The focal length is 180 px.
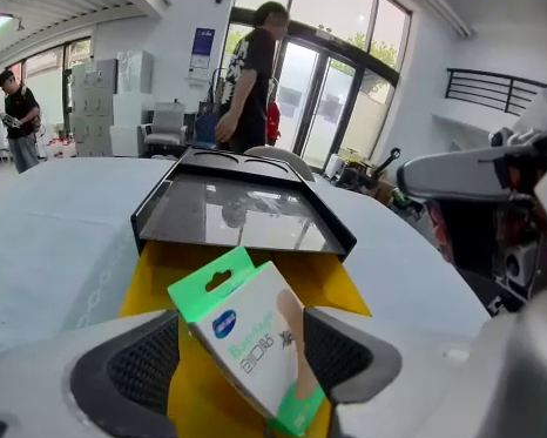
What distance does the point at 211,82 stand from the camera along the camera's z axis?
2315 millimetres

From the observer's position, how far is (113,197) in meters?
0.24

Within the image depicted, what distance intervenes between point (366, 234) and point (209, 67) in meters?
3.24

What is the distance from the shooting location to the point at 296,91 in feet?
9.56

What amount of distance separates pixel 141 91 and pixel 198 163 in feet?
10.19

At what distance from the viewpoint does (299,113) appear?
3165 mm

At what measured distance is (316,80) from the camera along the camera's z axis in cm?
285.0

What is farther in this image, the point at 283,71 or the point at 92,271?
the point at 283,71

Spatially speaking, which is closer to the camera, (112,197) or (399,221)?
(112,197)

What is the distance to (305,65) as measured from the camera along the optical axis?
2.67 meters

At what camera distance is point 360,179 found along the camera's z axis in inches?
119.52

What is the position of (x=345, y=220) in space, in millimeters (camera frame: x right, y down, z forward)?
(165, 2, 399)

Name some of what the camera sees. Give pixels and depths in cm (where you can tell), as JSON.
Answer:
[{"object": "person", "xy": [250, 68], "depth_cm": 72.9}, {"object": "open yellow box", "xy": [148, 283]}]

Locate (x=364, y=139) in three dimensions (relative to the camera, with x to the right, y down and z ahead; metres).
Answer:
(2.022, -1.727, 3.590)

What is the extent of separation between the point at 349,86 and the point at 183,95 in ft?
10.10

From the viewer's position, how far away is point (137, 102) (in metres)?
1.83

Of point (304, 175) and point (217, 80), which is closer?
point (304, 175)

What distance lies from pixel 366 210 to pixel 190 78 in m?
3.20
